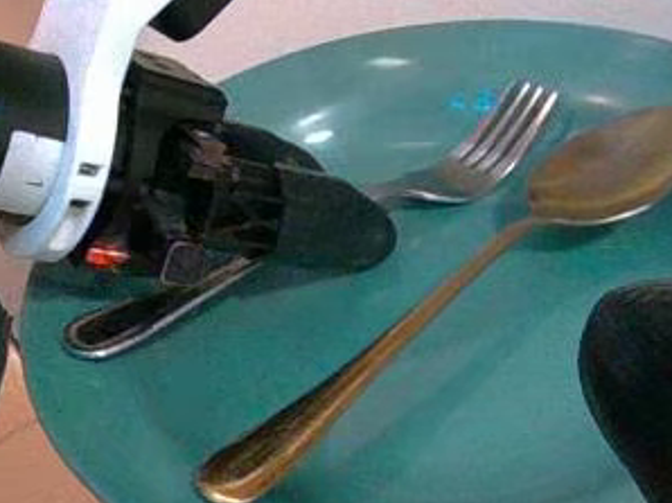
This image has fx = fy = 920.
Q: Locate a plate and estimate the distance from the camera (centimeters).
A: column 465, row 452, 21.3cm
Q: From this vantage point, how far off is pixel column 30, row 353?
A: Close to 23.6cm.
